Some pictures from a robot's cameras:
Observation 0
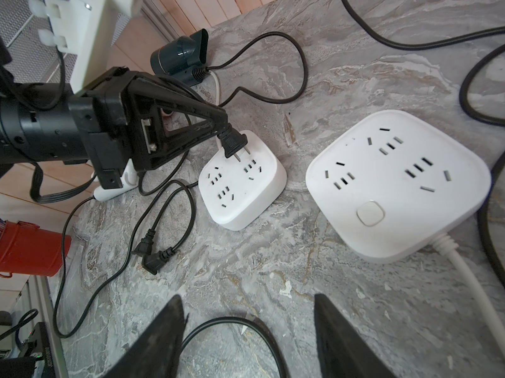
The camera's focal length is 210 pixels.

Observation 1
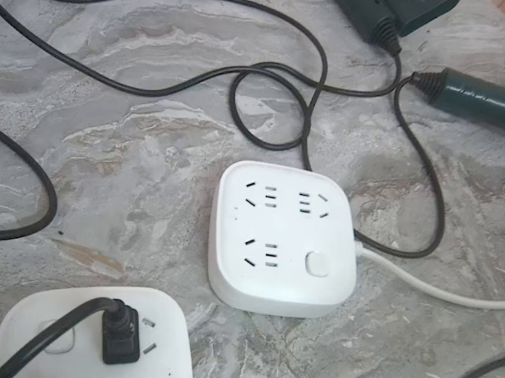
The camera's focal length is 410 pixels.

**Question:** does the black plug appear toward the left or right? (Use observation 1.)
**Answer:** left

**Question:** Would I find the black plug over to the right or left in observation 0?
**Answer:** left

